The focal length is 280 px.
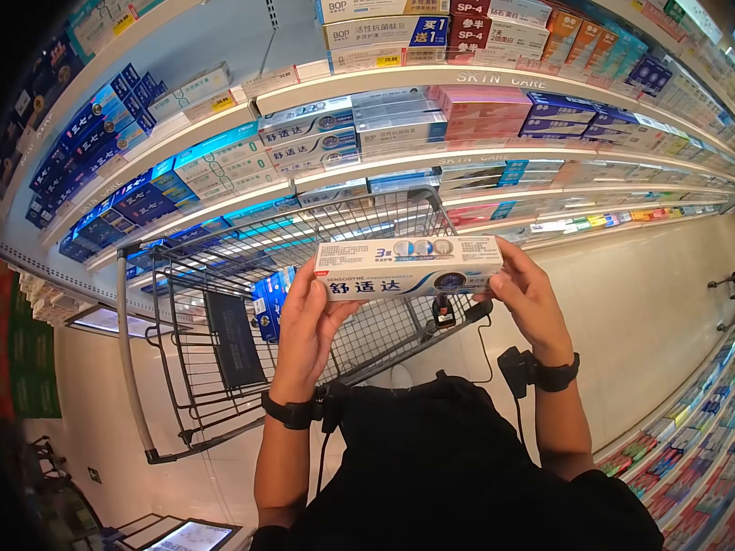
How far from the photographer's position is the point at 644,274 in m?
1.140

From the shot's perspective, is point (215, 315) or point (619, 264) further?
point (619, 264)

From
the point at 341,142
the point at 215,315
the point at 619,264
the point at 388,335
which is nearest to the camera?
the point at 341,142

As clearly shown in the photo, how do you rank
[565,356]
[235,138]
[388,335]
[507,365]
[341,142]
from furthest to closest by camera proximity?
[388,335], [341,142], [235,138], [507,365], [565,356]

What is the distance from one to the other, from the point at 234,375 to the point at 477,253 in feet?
2.094

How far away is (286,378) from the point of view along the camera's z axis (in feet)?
0.909

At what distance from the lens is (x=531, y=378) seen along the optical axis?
285mm

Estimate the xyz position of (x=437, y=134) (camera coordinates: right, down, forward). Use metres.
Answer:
(0.144, -0.313, 0.553)

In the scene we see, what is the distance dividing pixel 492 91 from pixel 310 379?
0.628 m

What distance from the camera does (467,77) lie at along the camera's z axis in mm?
382

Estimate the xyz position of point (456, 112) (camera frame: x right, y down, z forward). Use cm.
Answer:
(17.4, -33.9, 49.3)

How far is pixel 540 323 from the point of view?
0.250 m

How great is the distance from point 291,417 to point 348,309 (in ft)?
0.470

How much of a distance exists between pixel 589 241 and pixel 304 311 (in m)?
1.571

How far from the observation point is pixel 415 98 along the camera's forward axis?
55.4 cm

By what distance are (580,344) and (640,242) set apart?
0.879 meters

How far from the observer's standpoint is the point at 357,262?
0.899 feet

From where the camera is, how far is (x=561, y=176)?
0.760m

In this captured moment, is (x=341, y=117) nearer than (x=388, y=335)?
Yes

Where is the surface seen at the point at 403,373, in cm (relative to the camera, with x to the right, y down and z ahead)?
(15.4, 43.7, 119.4)

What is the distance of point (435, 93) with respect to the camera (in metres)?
0.517

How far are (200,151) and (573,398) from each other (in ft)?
2.480

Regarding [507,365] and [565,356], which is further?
[507,365]
